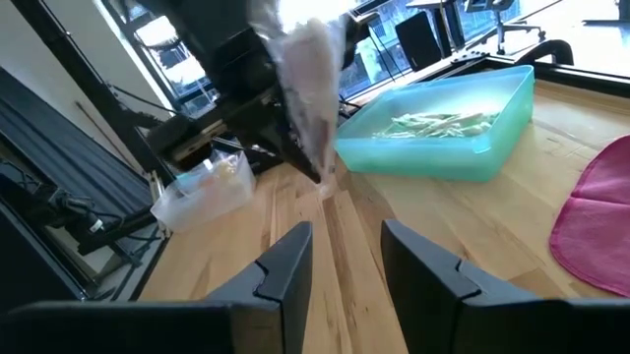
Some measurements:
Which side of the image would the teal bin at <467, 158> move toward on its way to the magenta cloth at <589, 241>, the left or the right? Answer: right
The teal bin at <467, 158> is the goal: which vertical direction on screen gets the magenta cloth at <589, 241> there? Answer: up
